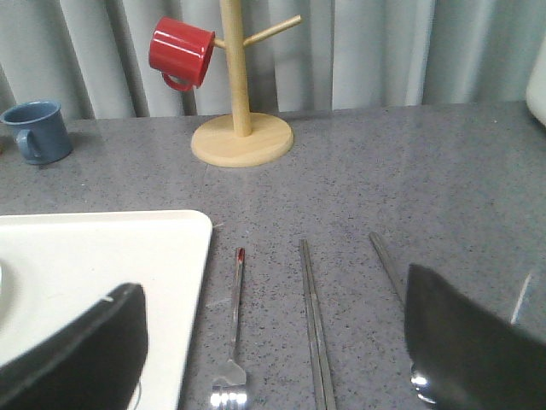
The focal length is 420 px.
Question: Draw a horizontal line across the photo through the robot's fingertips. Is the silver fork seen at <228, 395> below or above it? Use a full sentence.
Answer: The silver fork seen at <228, 395> appears below the robot's fingertips in the photo.

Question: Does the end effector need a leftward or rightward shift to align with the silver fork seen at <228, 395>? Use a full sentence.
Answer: To center on the silver fork seen at <228, 395>, the arm must translate left.

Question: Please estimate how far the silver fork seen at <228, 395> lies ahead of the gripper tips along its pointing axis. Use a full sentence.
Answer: The approach depth from the fingertips to the silver fork seen at <228, 395> is about 137 millimeters.

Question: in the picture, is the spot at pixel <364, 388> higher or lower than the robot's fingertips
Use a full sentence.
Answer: In the picture, the spot at pixel <364, 388> appears lower than the robot's fingertips.

